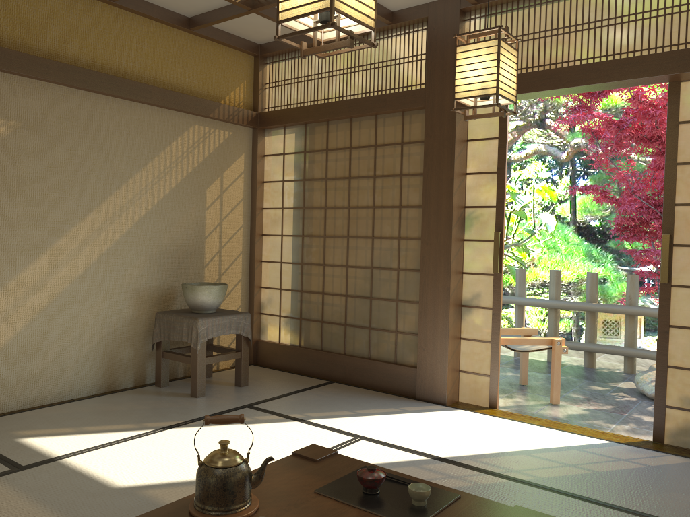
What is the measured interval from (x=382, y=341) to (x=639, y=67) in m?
2.66

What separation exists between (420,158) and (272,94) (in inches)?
69.1

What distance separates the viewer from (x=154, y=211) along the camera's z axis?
4.81m

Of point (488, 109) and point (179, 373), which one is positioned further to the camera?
point (179, 373)

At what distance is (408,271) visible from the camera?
471cm

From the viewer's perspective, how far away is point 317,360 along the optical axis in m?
5.22

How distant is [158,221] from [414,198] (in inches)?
81.4

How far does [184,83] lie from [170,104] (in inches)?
11.7

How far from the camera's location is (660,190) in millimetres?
6540

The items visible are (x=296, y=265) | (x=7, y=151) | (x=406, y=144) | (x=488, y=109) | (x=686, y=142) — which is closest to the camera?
(x=686, y=142)

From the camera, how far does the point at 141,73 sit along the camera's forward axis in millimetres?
4666

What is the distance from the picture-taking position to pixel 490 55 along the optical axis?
2647mm

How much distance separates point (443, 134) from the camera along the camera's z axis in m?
4.40

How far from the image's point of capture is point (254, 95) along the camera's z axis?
5.60 metres

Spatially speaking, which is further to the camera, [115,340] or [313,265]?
[313,265]

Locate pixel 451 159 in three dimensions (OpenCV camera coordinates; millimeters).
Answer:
(780, -726, 4364)

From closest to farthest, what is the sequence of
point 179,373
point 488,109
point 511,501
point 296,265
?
point 511,501
point 488,109
point 179,373
point 296,265

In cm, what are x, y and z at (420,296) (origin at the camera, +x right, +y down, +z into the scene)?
(57, 29, 453)

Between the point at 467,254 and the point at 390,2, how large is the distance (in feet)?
6.50

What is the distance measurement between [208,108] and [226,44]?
0.63 m

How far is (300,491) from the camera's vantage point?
203cm

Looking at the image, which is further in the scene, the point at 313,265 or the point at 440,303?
the point at 313,265

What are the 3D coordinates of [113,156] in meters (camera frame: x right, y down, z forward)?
(-1.74, -0.77, 4.50)
